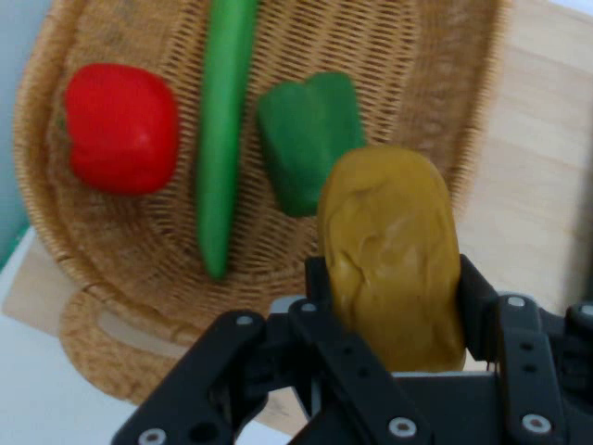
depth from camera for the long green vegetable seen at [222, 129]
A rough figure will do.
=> 0.36 meters.
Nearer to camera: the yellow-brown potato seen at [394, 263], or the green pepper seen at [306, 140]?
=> The yellow-brown potato.
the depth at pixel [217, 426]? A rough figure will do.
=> 0.10 meters.
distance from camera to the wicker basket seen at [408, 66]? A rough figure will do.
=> 0.40 meters.
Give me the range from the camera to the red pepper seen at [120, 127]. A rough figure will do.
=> 0.33 meters.
